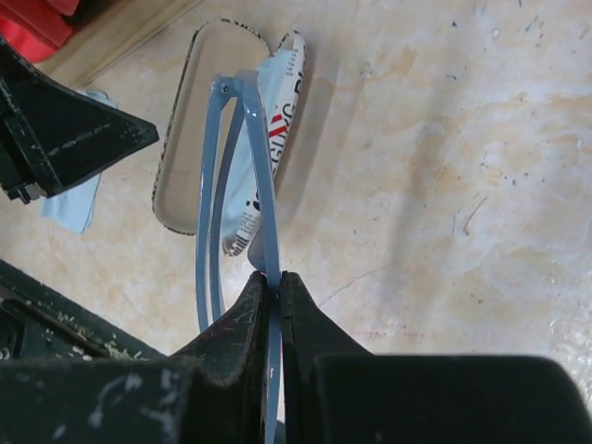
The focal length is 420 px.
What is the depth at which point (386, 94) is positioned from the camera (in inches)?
11.44

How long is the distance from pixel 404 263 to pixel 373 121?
3.91 inches

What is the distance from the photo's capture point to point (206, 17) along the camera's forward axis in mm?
356

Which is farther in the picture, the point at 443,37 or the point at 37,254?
the point at 37,254

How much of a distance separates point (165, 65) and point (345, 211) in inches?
8.38

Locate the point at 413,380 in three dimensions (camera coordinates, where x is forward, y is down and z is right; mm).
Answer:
(33, 12, 9)

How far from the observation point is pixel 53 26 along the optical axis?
309mm

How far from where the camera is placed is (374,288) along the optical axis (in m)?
0.292

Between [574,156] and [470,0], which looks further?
[470,0]

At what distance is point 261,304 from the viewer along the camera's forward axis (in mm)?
112

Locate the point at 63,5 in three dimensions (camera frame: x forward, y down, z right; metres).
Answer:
(0.259, -0.135, -0.145)

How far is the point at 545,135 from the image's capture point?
0.821 ft

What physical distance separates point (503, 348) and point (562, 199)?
3.75 inches

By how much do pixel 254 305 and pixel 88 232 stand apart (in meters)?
0.362

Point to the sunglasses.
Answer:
[257,175]

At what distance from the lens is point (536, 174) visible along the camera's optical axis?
0.252 metres

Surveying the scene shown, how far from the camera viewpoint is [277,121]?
287mm

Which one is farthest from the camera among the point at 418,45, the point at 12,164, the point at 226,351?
the point at 418,45
